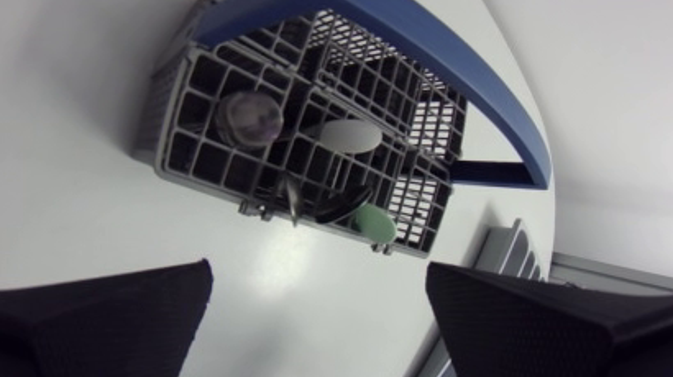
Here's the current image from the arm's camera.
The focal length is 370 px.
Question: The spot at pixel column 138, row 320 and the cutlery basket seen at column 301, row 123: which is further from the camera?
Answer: cutlery basket seen at column 301, row 123

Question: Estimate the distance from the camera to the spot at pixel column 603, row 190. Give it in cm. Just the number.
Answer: 83.2

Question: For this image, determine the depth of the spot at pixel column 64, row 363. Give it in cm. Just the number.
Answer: 4.0

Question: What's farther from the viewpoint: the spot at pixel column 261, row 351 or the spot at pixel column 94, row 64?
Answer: spot at pixel column 261, row 351

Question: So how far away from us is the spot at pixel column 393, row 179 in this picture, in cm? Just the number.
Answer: 24.9

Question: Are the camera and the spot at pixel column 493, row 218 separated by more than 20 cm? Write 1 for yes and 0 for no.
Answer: 1

